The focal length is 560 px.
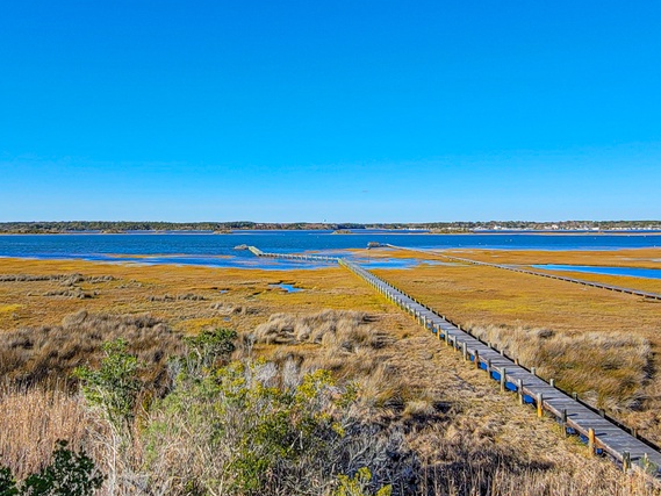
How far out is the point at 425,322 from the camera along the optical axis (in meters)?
28.7

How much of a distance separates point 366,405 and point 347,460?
370 cm

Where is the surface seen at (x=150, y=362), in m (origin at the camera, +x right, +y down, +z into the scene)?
(-6.02, 3.72, 18.73)

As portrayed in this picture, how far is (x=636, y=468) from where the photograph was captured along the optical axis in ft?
35.7

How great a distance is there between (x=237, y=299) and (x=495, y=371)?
76.5 ft

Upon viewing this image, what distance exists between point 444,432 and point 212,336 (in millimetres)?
5830

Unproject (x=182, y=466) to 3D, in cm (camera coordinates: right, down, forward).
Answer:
(-211, 301, 817)

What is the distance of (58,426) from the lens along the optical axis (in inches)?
412

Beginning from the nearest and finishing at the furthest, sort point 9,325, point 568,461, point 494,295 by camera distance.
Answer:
point 568,461, point 9,325, point 494,295

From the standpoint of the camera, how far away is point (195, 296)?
132ft

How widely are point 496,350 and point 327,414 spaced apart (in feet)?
42.7

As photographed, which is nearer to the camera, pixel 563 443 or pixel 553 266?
pixel 563 443

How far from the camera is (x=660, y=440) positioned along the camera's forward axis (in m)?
13.4

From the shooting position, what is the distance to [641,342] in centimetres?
2368

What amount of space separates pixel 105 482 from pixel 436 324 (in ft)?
68.7

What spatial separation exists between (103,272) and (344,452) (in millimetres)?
57240

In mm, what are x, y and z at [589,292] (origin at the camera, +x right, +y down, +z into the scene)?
(19065, 3029, 44449)

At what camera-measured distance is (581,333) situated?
2612 centimetres

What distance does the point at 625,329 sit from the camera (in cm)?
2823

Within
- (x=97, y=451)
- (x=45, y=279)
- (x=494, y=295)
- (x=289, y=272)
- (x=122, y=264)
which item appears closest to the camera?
(x=97, y=451)

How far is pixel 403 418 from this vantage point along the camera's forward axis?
14140mm

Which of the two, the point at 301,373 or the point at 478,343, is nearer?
the point at 301,373

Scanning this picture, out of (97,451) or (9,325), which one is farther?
(9,325)
